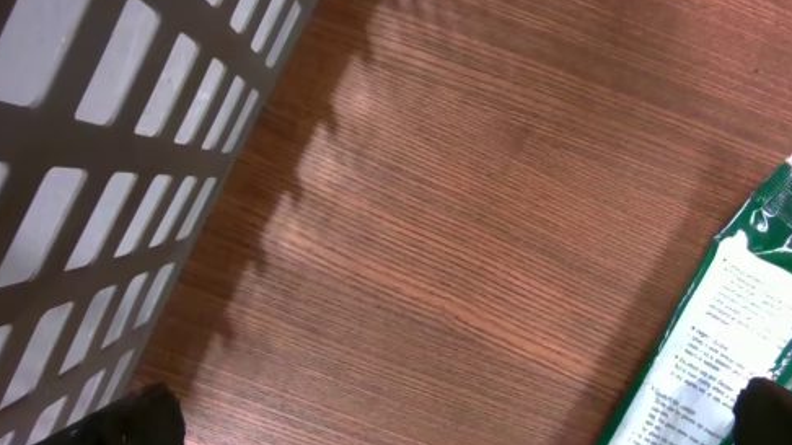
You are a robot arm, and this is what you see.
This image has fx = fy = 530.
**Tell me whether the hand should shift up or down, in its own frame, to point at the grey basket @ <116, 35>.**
Move up.

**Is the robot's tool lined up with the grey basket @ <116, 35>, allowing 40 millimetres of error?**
nope

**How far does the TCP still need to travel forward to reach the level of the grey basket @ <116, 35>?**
Close to 3.7 centimetres.

